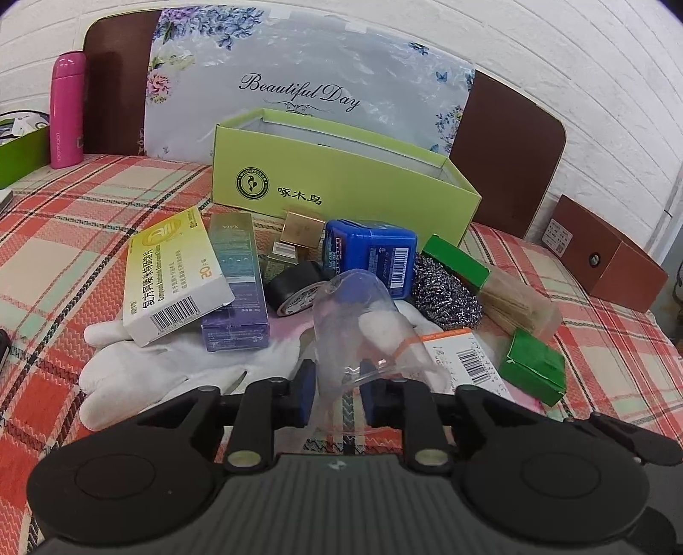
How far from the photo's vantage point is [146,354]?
155mm

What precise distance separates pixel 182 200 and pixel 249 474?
1.077 ft

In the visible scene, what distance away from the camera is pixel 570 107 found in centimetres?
38.7

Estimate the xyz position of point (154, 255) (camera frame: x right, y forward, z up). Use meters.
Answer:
(-0.125, 0.192, 0.023)

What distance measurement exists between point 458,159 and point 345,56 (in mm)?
233

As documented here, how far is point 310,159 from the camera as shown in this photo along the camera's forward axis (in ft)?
0.94

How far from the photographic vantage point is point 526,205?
486 mm

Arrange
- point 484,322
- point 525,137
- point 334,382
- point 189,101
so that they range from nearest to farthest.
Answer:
point 334,382 → point 484,322 → point 189,101 → point 525,137

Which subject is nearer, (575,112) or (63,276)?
(63,276)

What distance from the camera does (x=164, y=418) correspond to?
0.243ft

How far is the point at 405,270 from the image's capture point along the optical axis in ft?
0.78

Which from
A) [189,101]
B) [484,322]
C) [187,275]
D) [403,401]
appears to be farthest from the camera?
[189,101]

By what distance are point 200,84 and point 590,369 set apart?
632mm

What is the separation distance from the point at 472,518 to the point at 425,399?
0.05 m

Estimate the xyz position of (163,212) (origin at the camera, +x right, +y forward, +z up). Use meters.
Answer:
(-0.179, 0.286, 0.078)

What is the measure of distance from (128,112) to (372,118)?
39.1 centimetres

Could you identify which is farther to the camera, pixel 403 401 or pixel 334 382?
pixel 334 382

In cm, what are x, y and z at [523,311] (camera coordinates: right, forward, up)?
(16.5, 24.6, -2.0)

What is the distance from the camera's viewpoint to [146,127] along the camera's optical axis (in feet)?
1.29

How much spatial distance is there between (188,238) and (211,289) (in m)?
0.06

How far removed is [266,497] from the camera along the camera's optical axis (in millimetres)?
47

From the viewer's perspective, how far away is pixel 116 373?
0.447 ft

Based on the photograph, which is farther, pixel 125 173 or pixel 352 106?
pixel 352 106
